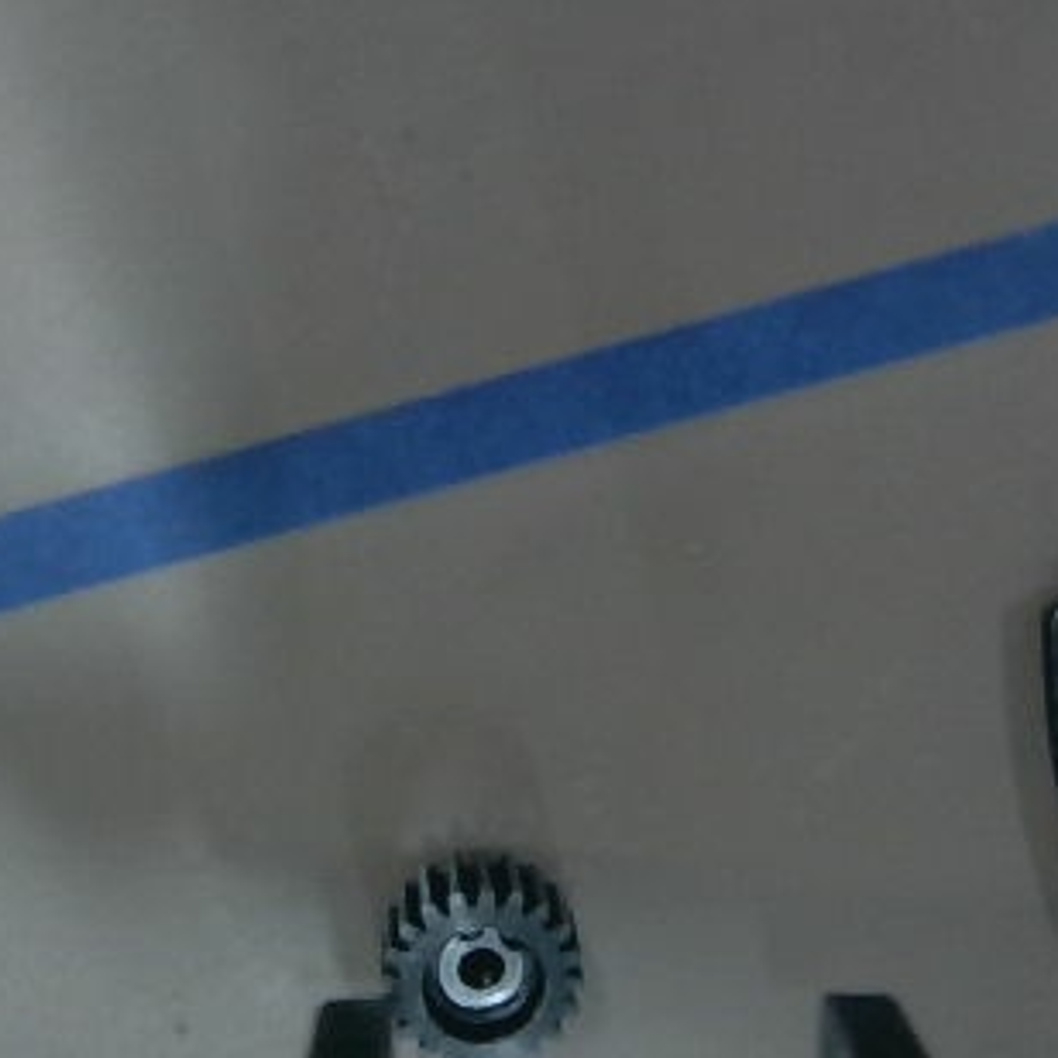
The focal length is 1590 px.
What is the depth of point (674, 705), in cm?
17.6
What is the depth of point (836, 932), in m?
0.183
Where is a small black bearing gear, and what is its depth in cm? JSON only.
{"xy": [479, 939], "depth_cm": 17.2}
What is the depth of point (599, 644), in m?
0.174
